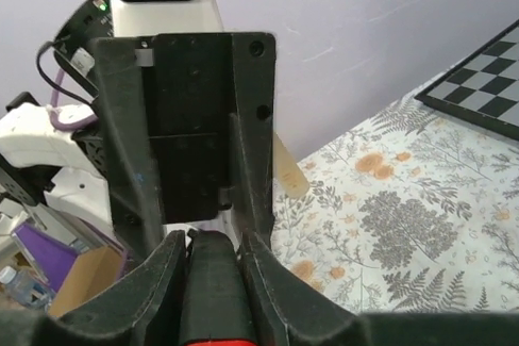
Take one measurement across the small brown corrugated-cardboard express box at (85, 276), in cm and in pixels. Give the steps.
True size ≈ 13.6 cm
Endpoints: (55, 297), (120, 253)
Size in pixels = √((120 − 55)² + (297 − 253)²) = 78 px
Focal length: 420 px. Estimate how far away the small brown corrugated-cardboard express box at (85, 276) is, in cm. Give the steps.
Depth = focal length × true size ÷ size in pixels = 420 × 13.6 ÷ 78 = 73.2 cm
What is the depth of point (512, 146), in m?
0.54
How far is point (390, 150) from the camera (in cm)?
67.1
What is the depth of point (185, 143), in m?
0.22
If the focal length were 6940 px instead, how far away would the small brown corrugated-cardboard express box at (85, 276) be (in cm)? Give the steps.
Depth = focal length × true size ÷ size in pixels = 6940 × 13.6 ÷ 78 = 1210.1 cm
